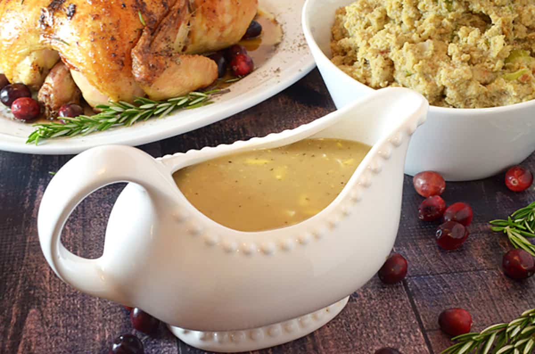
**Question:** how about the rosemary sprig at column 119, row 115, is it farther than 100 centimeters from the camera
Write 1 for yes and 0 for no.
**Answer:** 0

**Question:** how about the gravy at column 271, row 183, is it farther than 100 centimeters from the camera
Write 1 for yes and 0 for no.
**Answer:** 0

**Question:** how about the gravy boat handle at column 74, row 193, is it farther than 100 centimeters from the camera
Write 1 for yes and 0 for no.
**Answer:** 0

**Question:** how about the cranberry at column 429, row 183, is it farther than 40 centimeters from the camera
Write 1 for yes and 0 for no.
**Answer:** 1

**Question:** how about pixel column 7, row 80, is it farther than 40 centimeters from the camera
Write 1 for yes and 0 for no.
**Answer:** 1

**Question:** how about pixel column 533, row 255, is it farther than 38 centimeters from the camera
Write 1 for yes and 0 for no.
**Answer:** 1

